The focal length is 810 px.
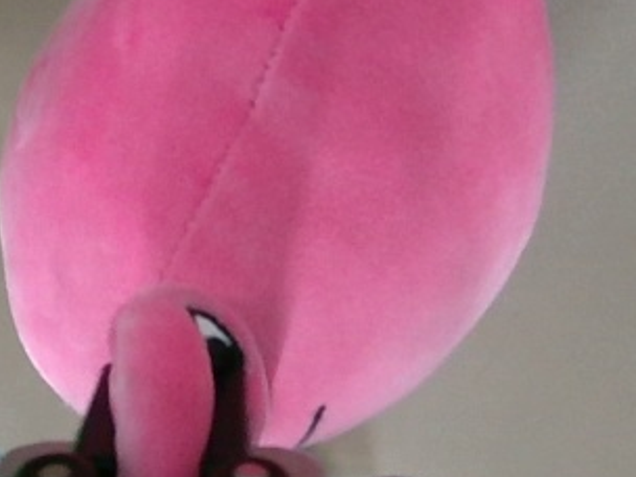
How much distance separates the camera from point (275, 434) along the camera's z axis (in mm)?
172

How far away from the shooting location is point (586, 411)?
2.663 feet

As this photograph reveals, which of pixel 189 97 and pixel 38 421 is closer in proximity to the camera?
pixel 189 97

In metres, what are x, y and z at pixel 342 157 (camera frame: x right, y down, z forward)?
(0.005, -0.017, 0.169)

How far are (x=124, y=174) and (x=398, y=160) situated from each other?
58 millimetres

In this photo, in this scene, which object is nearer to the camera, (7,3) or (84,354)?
(84,354)

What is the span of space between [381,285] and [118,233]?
5.6 cm

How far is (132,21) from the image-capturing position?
172mm

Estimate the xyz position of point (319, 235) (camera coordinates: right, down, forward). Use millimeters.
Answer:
(0, -1, 167)

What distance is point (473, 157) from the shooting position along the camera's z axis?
18.3 cm

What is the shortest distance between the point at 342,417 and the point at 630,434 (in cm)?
71.0

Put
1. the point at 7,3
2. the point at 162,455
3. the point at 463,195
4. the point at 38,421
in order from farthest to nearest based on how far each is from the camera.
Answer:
the point at 38,421 → the point at 7,3 → the point at 463,195 → the point at 162,455

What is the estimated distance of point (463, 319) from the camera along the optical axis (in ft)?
0.633

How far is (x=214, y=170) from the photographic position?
160 mm

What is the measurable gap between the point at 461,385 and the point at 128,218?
716 mm

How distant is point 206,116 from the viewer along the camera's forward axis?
163mm

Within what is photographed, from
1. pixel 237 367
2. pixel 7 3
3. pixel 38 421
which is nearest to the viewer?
pixel 237 367

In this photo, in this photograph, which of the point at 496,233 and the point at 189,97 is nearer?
the point at 189,97

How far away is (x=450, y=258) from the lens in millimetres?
183

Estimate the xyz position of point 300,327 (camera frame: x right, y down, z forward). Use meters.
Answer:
(-0.004, 0.017, 0.165)

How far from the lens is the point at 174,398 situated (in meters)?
0.130

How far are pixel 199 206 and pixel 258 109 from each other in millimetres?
24

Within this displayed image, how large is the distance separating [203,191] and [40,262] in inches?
1.59
